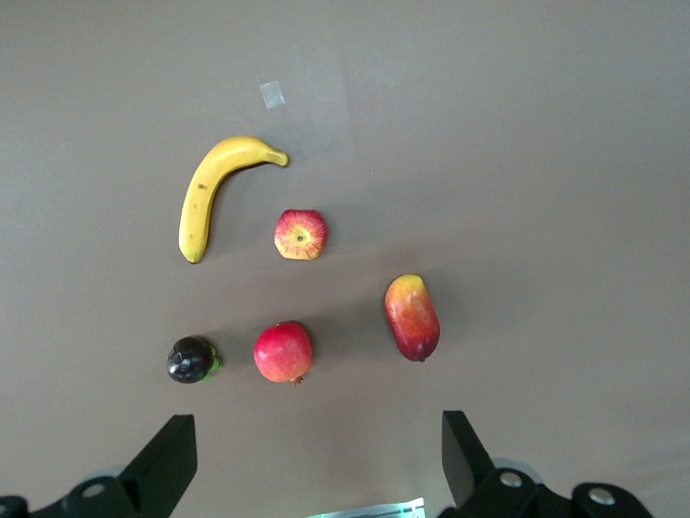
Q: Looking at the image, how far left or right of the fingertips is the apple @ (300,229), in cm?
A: 4.9 to the left
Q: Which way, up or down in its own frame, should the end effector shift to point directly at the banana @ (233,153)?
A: up
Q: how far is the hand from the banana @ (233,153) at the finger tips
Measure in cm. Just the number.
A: 42.2
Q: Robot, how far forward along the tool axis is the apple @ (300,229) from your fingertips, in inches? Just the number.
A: 13.9
